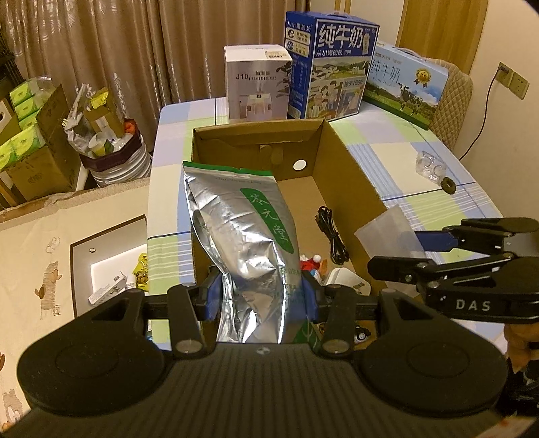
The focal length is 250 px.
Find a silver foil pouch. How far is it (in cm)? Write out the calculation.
Position in the image: (242, 221)
Edges: (209, 257), (296, 239)
Size in the image = √((296 − 209)² + (257 − 239)²) = 89 px
Actual size ≈ 5.2 cm
Distance from the camera = focal length × actual size ÷ size in the image = 250 × 5.2 ÷ 89 = 14.6 cm
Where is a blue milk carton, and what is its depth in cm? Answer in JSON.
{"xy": [330, 49], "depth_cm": 43.8}
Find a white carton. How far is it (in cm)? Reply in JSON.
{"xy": [259, 70], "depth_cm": 44.7}
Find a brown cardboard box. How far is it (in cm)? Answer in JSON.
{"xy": [49, 170], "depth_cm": 72.5}
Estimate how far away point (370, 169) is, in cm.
50.9
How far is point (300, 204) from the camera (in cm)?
43.6
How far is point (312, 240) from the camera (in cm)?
39.0
